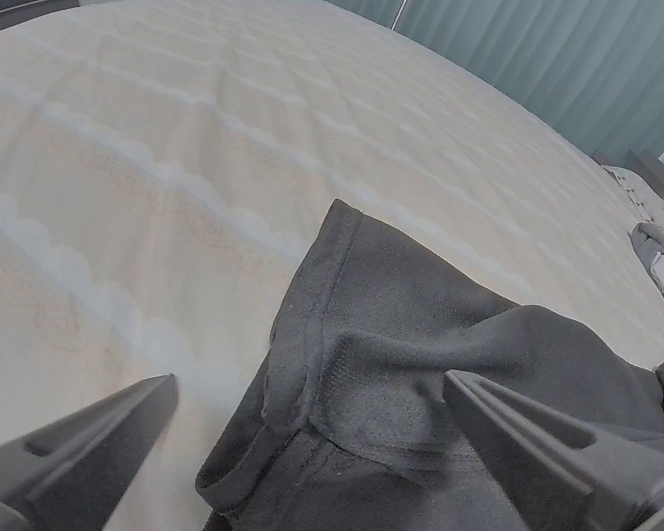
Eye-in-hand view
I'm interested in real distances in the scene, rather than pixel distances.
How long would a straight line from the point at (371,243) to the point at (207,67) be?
About 9.7 in, straight-line.

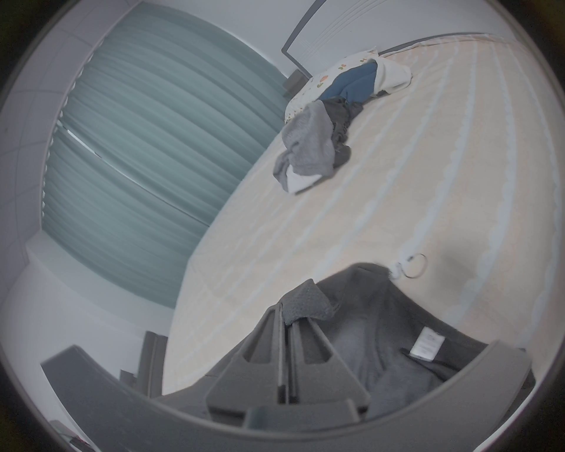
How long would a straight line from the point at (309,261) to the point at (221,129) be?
About 58.5 in, straight-line.

